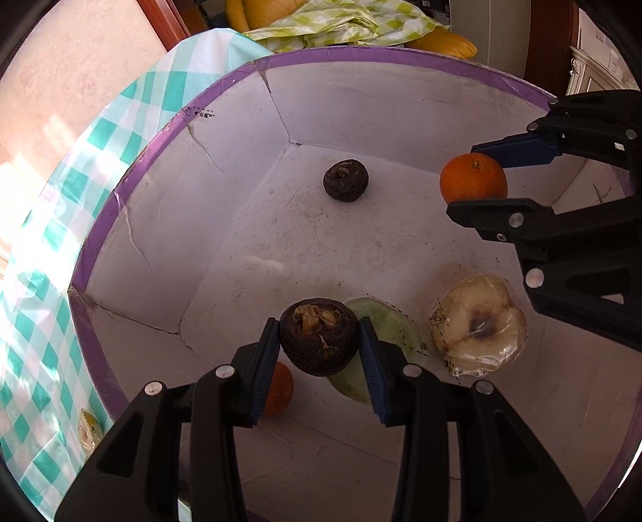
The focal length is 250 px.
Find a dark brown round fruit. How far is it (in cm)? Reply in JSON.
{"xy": [319, 330], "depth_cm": 10.7}
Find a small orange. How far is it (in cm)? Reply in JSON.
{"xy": [471, 176], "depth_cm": 10.4}
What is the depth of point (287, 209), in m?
0.222
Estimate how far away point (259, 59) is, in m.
0.157
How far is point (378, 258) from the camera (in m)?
0.185
